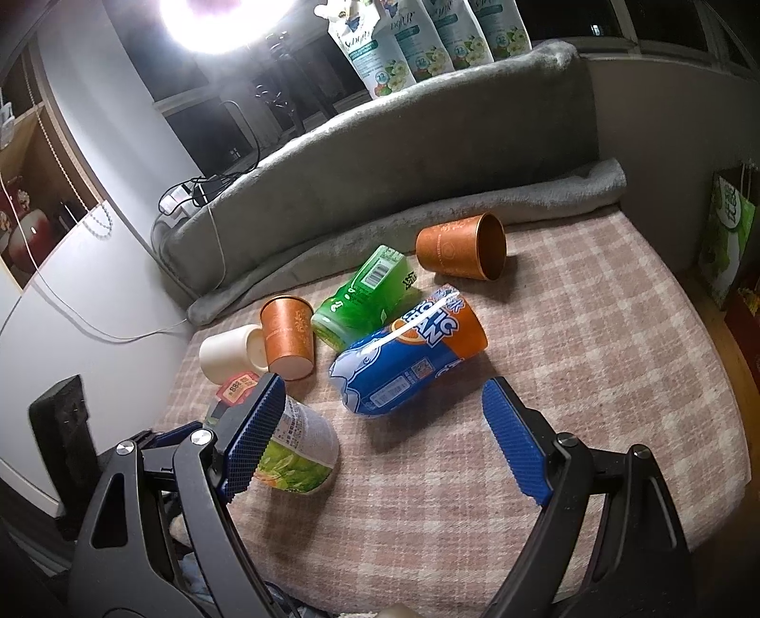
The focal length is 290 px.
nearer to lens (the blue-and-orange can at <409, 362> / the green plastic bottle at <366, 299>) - The blue-and-orange can
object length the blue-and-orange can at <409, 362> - 0.12 m
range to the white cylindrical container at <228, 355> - 0.33 m
